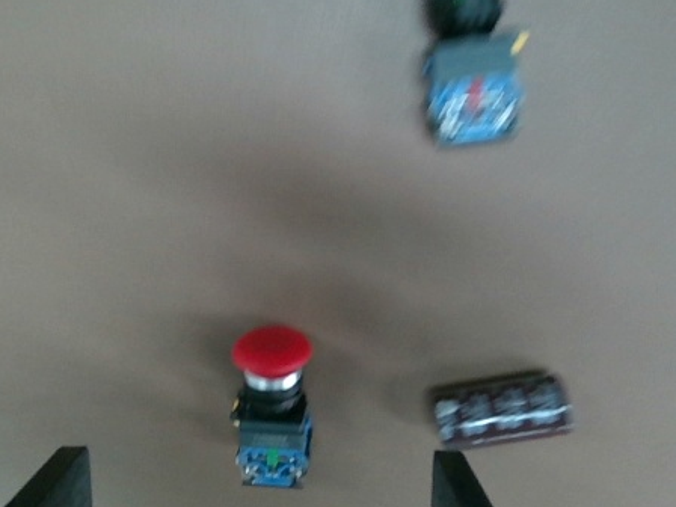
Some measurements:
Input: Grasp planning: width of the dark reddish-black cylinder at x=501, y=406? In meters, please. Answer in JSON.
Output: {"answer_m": 0.031}
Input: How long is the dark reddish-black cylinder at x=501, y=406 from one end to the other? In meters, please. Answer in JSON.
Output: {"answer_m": 0.064}
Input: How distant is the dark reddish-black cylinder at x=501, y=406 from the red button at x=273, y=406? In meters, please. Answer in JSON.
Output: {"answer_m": 0.110}
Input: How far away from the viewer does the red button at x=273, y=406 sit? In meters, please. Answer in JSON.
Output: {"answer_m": 0.281}
